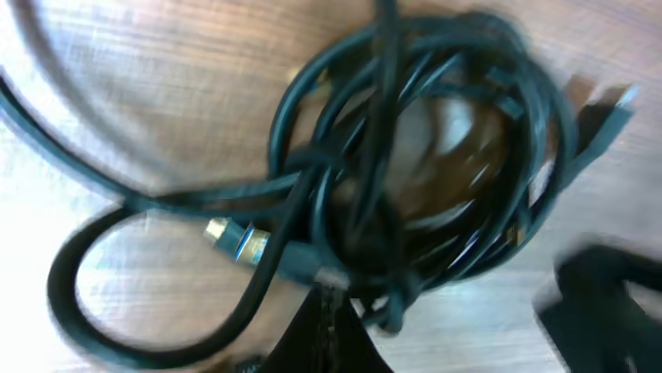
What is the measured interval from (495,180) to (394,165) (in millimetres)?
49

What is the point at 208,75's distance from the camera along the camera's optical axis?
11.1 centimetres

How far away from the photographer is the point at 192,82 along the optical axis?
0.110 m

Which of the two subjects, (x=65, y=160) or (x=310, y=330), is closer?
(x=310, y=330)

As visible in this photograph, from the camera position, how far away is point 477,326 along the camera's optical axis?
202mm

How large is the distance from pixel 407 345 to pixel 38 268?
0.175m

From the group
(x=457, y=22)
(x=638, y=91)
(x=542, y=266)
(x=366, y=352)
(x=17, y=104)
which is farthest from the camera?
(x=542, y=266)

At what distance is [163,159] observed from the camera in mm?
117

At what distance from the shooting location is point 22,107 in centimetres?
10.0

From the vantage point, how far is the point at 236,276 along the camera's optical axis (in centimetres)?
14.2

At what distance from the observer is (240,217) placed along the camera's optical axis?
0.123 metres

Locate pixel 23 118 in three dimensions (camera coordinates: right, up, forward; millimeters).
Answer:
(-93, 21, 100)

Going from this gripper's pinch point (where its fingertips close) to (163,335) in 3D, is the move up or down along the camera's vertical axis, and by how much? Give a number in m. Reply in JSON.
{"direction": "down", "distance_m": 0.030}

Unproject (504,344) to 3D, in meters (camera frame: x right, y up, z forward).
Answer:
(0.113, -0.103, 0.218)

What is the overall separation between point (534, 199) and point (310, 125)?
0.121 metres

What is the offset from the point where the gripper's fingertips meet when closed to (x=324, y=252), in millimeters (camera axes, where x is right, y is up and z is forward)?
(-2, 10, 26)

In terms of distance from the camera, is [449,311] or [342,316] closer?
[342,316]

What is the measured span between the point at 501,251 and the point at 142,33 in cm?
16.8

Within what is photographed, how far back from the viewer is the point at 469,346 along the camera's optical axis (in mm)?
207

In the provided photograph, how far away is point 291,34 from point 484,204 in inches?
4.34

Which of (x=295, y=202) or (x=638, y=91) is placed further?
(x=638, y=91)

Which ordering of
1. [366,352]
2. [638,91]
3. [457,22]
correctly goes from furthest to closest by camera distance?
[638,91] > [457,22] > [366,352]

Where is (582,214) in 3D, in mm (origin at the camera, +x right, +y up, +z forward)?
(145, -16, 192)

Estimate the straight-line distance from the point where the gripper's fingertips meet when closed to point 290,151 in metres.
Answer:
0.056

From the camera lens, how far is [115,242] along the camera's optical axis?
12.3 centimetres

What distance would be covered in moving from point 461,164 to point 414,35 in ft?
0.209

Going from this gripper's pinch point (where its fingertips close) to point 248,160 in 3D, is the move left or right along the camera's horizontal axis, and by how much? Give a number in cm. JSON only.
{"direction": "left", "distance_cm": 3.0}
